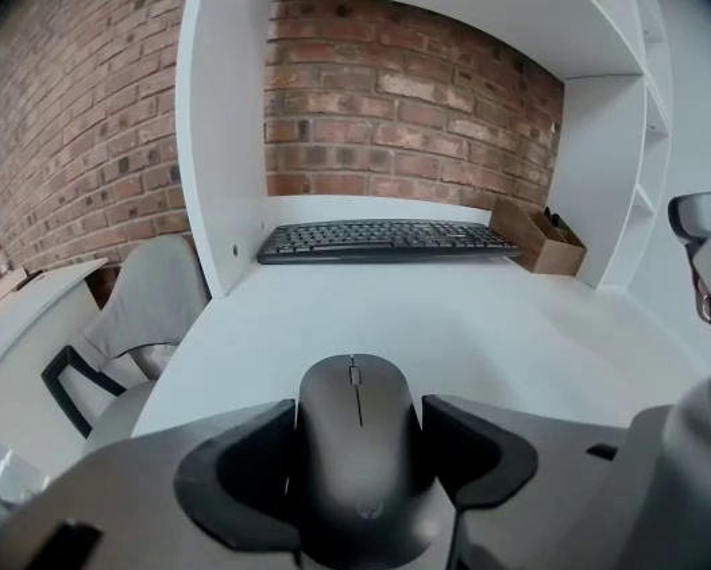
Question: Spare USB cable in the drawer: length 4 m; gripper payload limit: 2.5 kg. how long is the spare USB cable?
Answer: The spare USB cable is 4 m long.

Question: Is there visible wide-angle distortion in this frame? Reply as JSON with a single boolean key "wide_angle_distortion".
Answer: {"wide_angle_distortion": true}

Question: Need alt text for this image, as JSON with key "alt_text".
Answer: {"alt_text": "Wrist camera view of a gripper at a white desk with a dark HP mouse, a black keyboard and a brown organizer, in front of a brick wall."}

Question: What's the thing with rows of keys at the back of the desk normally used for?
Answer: It's used for typing text and commands into a computer.

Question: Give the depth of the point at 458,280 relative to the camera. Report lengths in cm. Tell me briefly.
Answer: In camera coordinates, the point at 458,280 has a depth of 27.5 cm.

